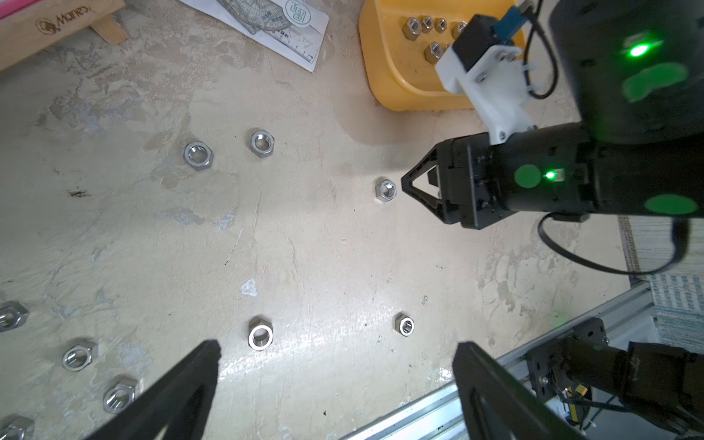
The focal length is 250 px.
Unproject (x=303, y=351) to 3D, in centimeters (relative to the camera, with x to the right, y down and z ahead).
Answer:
(-4.2, 13.9, 26.6)

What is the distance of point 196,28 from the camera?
256 mm

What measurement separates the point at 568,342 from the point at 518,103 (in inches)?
16.38

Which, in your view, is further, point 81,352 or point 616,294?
point 616,294

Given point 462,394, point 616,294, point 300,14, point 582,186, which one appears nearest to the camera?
point 462,394

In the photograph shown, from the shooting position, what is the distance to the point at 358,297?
0.964 feet

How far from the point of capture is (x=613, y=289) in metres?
0.482

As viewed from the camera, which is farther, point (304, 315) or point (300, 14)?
point (300, 14)

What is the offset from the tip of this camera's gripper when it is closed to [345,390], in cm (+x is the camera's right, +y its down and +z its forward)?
(0.5, 13.7, 18.4)

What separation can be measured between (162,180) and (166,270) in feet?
0.262

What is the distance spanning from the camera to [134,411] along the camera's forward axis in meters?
0.061

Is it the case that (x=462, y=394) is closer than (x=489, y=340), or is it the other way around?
(x=462, y=394)

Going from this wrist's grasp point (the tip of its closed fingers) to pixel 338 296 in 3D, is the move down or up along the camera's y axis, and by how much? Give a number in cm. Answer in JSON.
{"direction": "down", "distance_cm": 3.9}

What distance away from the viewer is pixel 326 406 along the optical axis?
0.270 meters

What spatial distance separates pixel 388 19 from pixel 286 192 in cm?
26.8

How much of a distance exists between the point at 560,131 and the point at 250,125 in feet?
0.870

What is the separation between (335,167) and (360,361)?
0.216 metres

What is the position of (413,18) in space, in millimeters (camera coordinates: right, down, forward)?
(100, -253, 341)

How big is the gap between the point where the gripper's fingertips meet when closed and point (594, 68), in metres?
0.147

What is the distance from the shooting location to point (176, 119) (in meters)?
0.244

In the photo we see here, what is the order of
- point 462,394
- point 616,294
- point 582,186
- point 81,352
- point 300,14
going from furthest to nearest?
point 616,294, point 300,14, point 81,352, point 582,186, point 462,394

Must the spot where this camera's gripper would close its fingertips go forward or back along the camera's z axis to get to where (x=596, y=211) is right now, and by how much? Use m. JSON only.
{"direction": "forward", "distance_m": 0.048}

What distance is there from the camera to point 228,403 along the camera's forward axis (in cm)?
23.8

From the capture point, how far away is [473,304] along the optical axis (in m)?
0.354

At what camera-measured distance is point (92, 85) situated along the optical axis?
8.74 inches

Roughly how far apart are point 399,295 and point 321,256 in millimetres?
113

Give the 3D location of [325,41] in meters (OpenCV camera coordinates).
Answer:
(-0.021, -0.201, 0.307)
